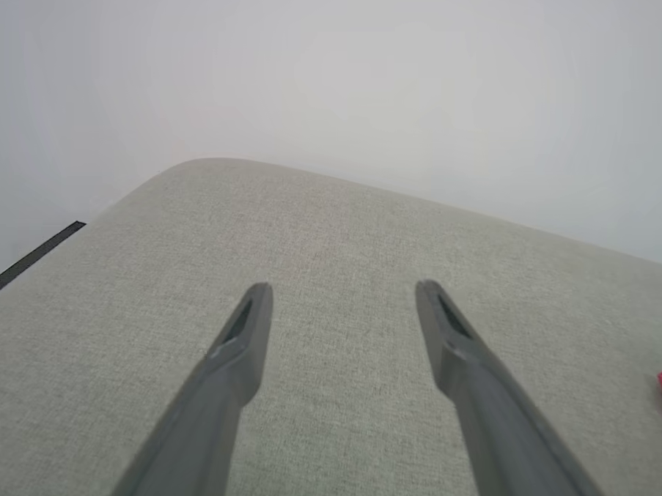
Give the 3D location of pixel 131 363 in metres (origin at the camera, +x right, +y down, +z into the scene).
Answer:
(-0.111, 0.064, 0.207)

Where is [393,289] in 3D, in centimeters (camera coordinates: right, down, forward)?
(4.7, 3.1, 27.5)

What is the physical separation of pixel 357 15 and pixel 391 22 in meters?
0.043

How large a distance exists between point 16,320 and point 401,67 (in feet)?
1.495

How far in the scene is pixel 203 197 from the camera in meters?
0.342

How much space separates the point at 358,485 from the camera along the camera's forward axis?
0.173 metres

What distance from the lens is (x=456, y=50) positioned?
43.0cm

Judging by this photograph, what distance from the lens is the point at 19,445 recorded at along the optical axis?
0.553 feet

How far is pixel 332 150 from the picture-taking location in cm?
52.7

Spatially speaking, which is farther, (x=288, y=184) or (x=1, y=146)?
(x=1, y=146)

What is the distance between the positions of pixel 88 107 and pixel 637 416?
70.6 centimetres

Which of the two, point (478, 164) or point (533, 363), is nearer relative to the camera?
point (533, 363)

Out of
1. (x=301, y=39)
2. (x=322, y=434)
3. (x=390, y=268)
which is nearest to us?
(x=322, y=434)

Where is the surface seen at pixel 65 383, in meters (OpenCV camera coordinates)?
(-0.140, 0.071, 0.193)

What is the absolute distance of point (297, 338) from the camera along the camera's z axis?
230mm

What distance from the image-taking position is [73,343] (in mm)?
213

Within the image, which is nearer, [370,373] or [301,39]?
[370,373]

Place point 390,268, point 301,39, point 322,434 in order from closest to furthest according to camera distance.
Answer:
point 322,434 → point 390,268 → point 301,39

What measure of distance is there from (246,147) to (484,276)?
0.392 metres

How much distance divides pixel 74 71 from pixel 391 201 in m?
0.481

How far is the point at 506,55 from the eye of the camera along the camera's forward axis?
1.385 ft

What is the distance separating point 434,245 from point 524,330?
10.4 cm

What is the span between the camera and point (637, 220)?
512mm
